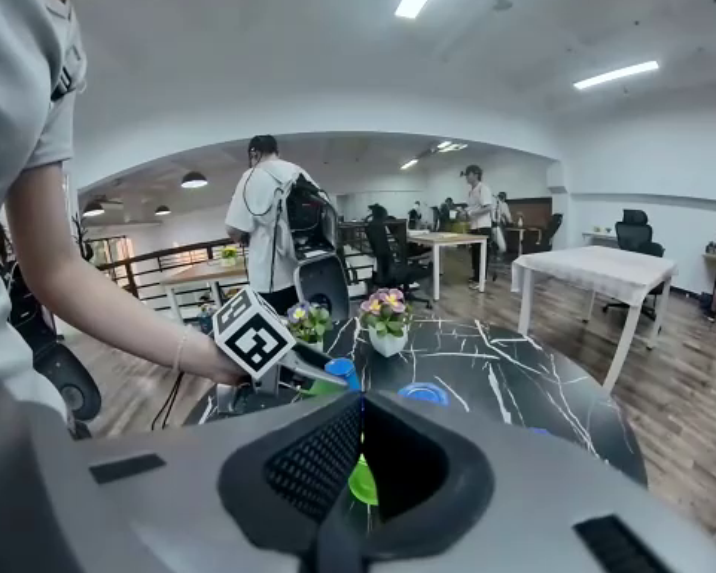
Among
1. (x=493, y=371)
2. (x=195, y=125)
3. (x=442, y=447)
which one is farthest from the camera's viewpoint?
(x=195, y=125)

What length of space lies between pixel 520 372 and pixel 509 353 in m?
0.072

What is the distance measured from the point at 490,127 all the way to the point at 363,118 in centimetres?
201.8

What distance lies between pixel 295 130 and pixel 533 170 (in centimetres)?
454.0

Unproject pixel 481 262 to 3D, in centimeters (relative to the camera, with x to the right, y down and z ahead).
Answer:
(157.9, -30.0, 264.8)

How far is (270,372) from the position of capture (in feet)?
0.813

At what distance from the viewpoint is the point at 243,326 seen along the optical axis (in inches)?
8.99

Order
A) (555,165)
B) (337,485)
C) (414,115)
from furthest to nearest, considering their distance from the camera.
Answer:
(555,165) > (414,115) > (337,485)

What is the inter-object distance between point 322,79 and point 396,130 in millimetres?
1076

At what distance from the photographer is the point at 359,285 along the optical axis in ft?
10.488

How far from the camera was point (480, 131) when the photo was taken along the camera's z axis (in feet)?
8.742

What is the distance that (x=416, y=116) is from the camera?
242.0cm

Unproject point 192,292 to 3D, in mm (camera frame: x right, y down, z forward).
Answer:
(-2246, 90, 2696)

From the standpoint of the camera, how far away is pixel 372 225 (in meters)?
2.139

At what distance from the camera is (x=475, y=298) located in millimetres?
2561

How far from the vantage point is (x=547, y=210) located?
11.522ft

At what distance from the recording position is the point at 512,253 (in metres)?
4.272

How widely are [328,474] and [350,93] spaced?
3125 millimetres

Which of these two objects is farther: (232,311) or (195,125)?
(195,125)

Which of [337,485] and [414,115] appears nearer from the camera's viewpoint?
[337,485]

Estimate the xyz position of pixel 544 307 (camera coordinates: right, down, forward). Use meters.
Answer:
(2.078, 0.246, 2.083)

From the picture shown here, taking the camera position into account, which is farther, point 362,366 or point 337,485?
point 362,366

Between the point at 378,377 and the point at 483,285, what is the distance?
9.084ft
